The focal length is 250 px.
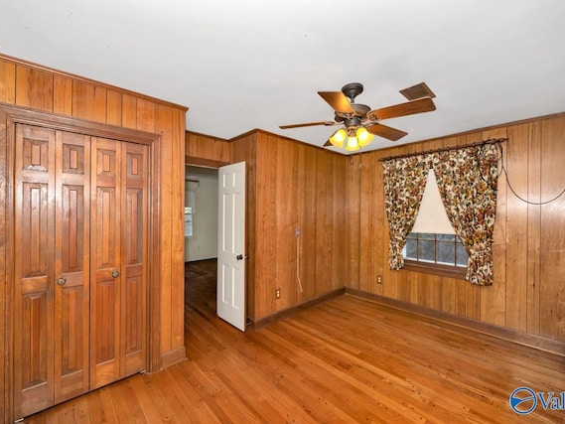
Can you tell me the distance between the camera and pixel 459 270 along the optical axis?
3.31m

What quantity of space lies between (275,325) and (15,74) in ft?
11.1

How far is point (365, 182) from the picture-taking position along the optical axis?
4.32 metres

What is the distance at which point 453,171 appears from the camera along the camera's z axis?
10.7ft

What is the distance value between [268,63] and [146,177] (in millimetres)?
1498

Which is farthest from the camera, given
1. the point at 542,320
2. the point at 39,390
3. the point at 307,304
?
the point at 307,304

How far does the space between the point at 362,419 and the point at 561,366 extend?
2.21m

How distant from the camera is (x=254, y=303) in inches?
129

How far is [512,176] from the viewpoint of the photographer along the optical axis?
2854mm

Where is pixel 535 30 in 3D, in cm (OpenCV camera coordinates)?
(146, -105, 139)

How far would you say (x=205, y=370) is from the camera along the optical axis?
2440 millimetres

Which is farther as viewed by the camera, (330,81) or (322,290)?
(322,290)

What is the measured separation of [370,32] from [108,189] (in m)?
2.30

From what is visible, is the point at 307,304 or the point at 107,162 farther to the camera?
the point at 307,304

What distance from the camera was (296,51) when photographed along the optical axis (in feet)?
5.35

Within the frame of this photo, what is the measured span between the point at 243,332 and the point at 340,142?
254 centimetres

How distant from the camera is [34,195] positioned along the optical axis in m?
1.95

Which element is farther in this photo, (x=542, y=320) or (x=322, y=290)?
(x=322, y=290)

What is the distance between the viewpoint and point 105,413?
196 centimetres

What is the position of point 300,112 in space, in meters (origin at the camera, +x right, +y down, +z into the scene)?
(0.19, -1.03, 2.61)

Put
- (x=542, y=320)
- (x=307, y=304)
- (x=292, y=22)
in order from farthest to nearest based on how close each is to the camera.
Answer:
(x=307, y=304)
(x=542, y=320)
(x=292, y=22)

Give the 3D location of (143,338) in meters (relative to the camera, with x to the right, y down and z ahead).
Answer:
(-1.28, 1.17, 2.41)

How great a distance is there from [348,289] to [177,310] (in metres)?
2.99
